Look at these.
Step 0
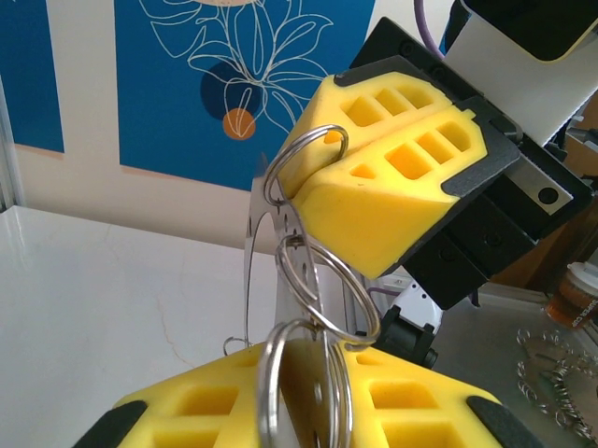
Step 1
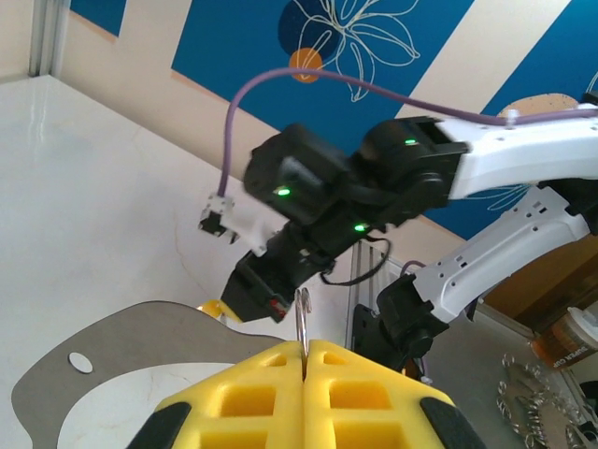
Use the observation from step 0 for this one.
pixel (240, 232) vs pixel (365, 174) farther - pixel (240, 232)
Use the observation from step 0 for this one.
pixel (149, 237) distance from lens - 76.3 cm
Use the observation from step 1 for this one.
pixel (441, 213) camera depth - 75.8 cm
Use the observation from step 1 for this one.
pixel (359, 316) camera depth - 61.5 cm
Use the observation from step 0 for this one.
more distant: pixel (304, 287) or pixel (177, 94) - pixel (177, 94)
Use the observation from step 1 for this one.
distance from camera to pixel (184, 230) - 57.6 cm
